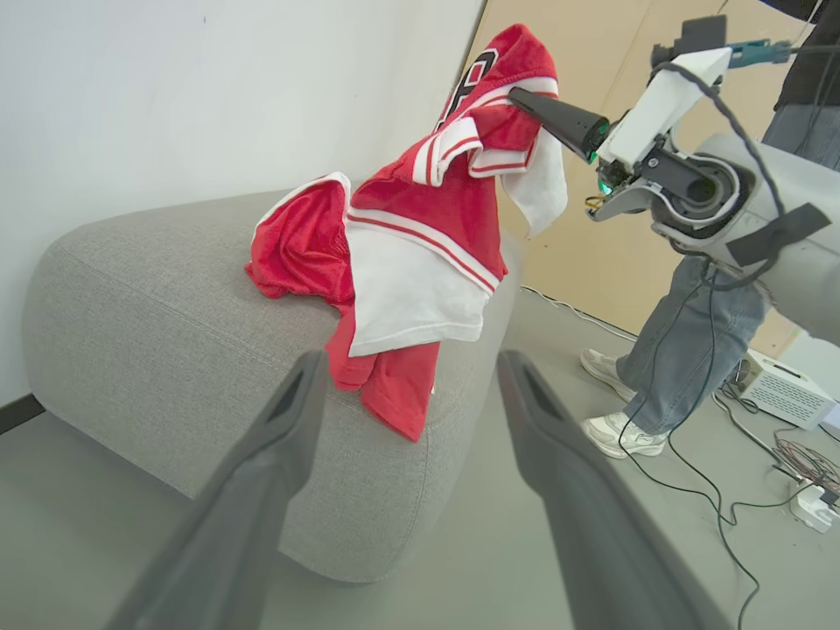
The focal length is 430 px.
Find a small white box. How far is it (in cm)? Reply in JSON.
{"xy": [785, 393], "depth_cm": 146.7}
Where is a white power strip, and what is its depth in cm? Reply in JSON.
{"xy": [811, 507], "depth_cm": 100.3}
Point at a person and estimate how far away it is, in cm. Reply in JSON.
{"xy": [701, 324], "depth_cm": 93.9}
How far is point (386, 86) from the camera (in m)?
1.059
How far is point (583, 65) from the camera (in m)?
1.323
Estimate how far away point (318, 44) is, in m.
0.782
